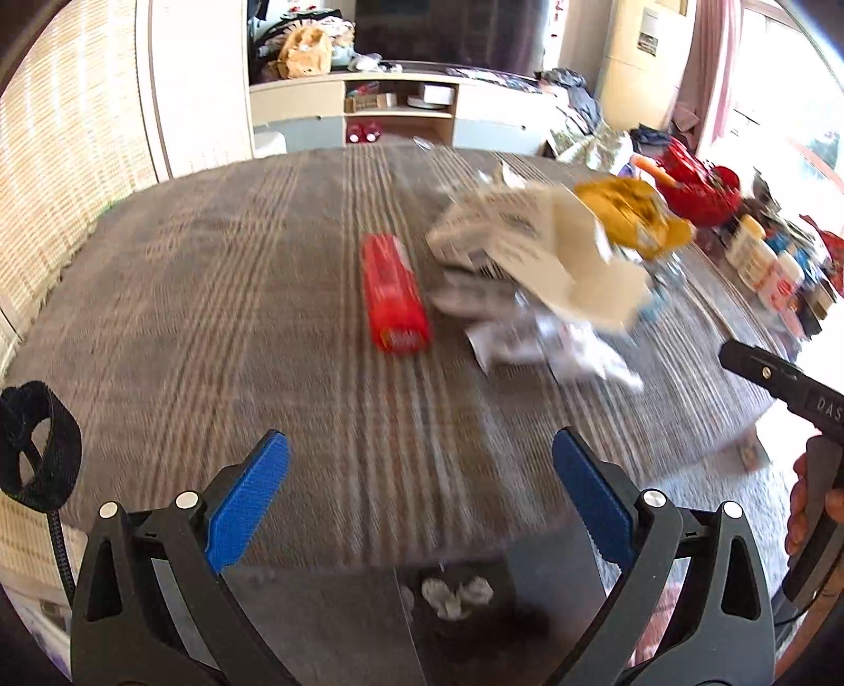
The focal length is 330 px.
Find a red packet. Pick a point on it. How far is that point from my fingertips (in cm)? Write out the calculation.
Where the fingertips would meet: pixel (422, 425), depth ≈ 13.1 cm
Red packet: pixel (393, 293), depth ≈ 18.5 cm
Ahead = object depth − fingertip depth = 18.5 − 13.1 = 5.4 cm
Right of the fingertips ≈ -1.7 cm
Down from the fingertips ≈ -6.2 cm
Distance = √(ahead² + right² + down²) = √(5.4² + (-1.7)² + (-6.2)²) = 8.4 cm
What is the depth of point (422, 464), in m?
0.15
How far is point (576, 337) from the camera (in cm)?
18.0
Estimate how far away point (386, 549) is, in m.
0.12
